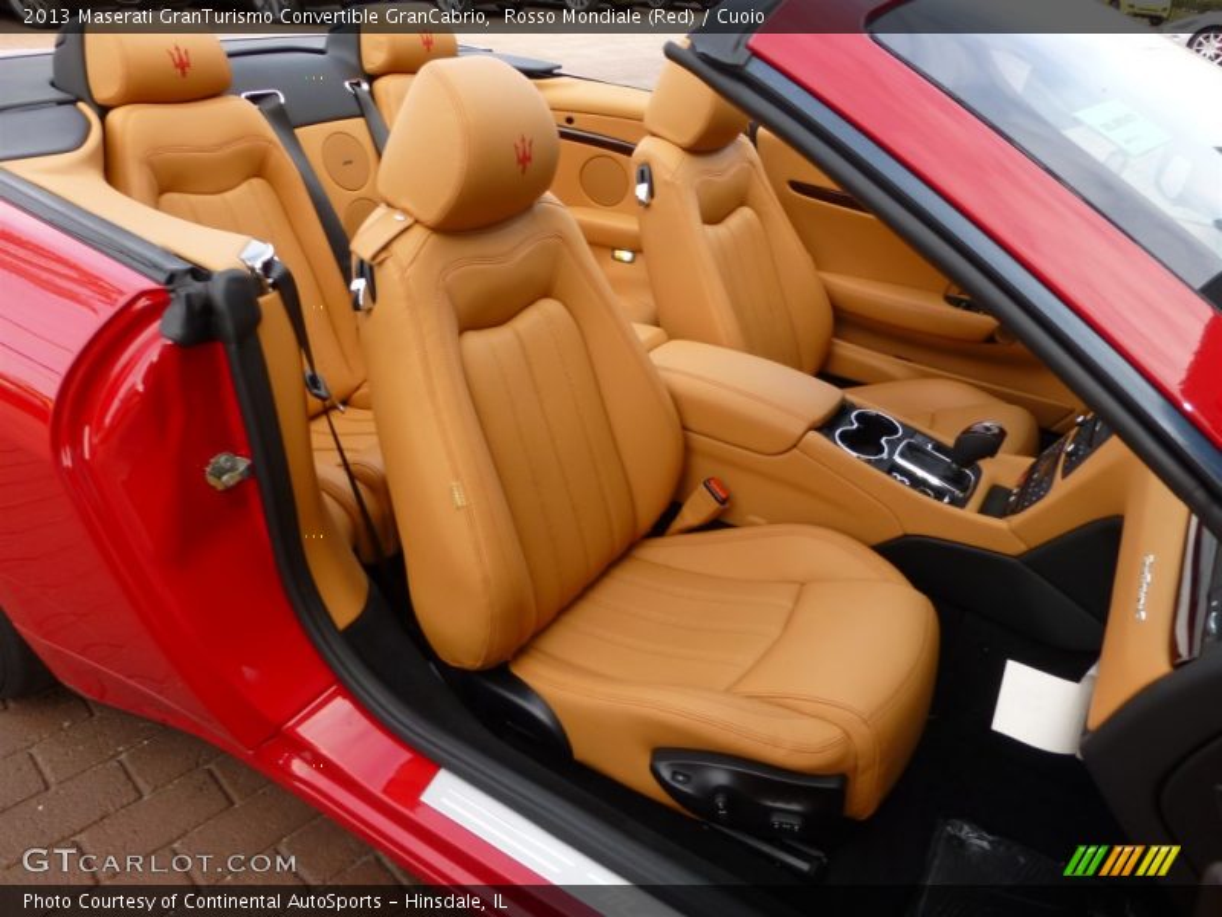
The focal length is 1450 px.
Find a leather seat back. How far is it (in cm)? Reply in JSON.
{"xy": [500, 373], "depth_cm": 204.3}
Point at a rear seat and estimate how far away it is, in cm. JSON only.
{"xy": [240, 197], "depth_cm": 265.2}
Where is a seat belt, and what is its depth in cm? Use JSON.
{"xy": [312, 375], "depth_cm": 188.4}
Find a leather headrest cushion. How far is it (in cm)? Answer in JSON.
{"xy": [469, 145], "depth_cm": 188.2}
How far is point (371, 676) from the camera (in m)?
1.969
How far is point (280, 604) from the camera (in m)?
1.923
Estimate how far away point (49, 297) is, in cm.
179.5
